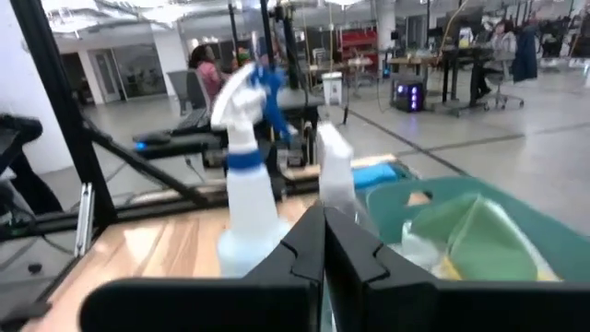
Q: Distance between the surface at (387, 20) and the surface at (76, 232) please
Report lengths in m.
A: 5.731 m.
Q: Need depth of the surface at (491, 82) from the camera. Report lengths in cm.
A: 477.5 cm.
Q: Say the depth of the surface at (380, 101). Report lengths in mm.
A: 5918 mm.
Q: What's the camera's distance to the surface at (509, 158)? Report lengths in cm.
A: 289.2 cm.
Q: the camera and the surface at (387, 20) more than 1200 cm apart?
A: No.
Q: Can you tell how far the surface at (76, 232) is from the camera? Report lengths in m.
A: 0.623 m.
